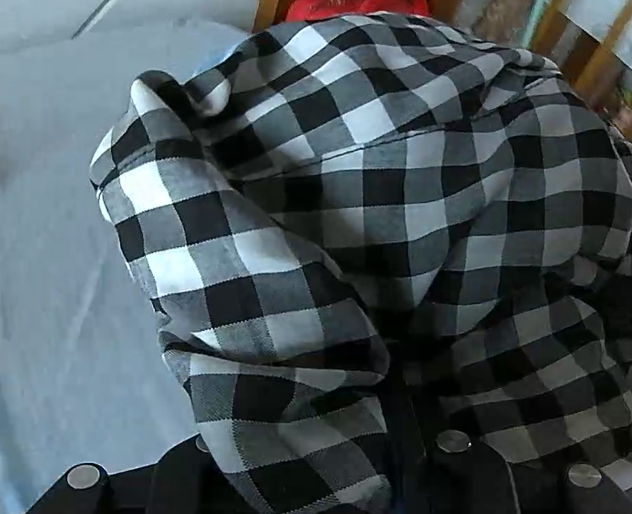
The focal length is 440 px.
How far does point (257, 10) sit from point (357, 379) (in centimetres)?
80.7

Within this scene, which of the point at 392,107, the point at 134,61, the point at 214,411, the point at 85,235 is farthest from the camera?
the point at 134,61

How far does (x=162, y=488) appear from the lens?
2.98 inches

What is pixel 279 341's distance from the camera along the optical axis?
0.332ft

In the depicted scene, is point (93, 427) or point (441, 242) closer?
point (441, 242)

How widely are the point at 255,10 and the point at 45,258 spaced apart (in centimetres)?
65.2

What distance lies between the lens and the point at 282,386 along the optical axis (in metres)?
0.10

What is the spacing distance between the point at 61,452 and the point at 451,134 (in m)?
0.30

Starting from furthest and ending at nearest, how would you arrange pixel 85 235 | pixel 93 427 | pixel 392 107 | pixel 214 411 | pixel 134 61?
pixel 134 61, pixel 85 235, pixel 93 427, pixel 392 107, pixel 214 411

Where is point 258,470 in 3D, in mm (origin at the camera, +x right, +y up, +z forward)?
(-12, -46, 85)

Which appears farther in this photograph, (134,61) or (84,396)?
(134,61)

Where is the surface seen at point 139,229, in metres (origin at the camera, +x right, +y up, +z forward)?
(-0.044, 0.006, 0.102)

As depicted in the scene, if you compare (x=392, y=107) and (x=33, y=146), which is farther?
(x=33, y=146)

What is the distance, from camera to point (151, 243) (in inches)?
3.97

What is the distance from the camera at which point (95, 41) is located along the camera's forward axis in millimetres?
493

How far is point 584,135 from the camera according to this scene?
120mm

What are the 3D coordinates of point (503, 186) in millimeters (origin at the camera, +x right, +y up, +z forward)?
(57, 21, 123)

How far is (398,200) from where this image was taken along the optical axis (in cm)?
12.2

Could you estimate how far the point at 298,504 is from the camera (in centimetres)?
8.2

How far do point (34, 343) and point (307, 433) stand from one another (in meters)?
0.28

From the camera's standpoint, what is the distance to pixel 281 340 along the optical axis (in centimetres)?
10.1

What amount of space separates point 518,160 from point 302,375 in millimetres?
90

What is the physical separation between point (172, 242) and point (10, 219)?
327mm
